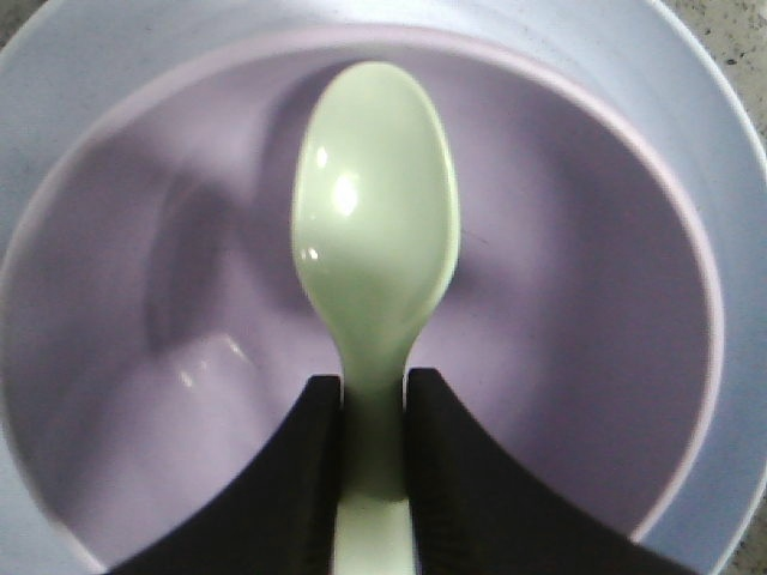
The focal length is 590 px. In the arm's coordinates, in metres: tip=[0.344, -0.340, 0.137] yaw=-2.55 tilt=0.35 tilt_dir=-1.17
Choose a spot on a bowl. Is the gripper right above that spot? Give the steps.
Bowl: pixel (163, 336)
Where the gripper would land: (371, 407)
Gap right in the image ≈ -0.053 m
Gap up in the image ≈ 0.008 m
Image right, in the arm's axes = (cos(yaw), sin(yaw)) = (cos(-2.55), sin(-2.55)) = (-0.830, -0.558)
Image up, in the arm's axes = (-sin(yaw), cos(yaw)) = (0.558, -0.830)
Move = gap right * image right + gap up * image up = -0.053 * (-0.830, -0.558) + 0.008 * (0.558, -0.830) = (0.048, 0.023) m
Goal = tip + move = (0.344, -0.340) + (0.048, 0.023) = (0.392, -0.317) m
Length of the move = sqrt(0.048^2 + 0.023^2) = 0.053 m
Lined up (within 0.02 m)? 0.053 >= 0.02, so no
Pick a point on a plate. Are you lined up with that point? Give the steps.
Plate: pixel (627, 50)
Where the gripper would land: (371, 407)
Gap right in the image ≈ 0.073 m
Gap up in the image ≈ 0.087 m
Image right, in the arm's axes = (cos(yaw), sin(yaw)) = (cos(-2.55), sin(-2.55)) = (-0.830, -0.558)
Image up, in the arm's axes = (-sin(yaw), cos(yaw)) = (0.558, -0.830)
Move = gap right * image right + gap up * image up = 0.073 * (-0.830, -0.558) + 0.087 * (0.558, -0.830) = (-0.012, -0.113) m
Goal = tip + move = (0.344, -0.340) + (-0.012, -0.113) = (0.332, -0.453) m
Length of the move = sqrt((-0.012)^2 + (-0.113)^2) = 0.114 m
Lined up (within 0.02 m)? 0.114 >= 0.02, so no
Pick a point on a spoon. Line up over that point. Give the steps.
Spoon: pixel (376, 227)
Where the gripper would land: (371, 407)
Gap right in the image ≈ 0.001 m
Gap up in the image ≈ 0.037 m
Image right, in the arm's axes = (cos(yaw), sin(yaw)) = (cos(-2.55), sin(-2.55)) = (-0.830, -0.558)
Image up, in the arm's axes = (-sin(yaw), cos(yaw)) = (0.558, -0.830)
Move = gap right * image right + gap up * image up = 0.001 * (-0.830, -0.558) + 0.037 * (0.558, -0.830) = (0.020, -0.031) m
Goal = tip + move = (0.344, -0.340) + (0.020, -0.031) = (0.364, -0.371) m
Length of the move = sqrt(0.020^2 + (-0.031)^2) = 0.037 m
Lined up to begin with (within 0.02 m)? 0.037 >= 0.02, so no
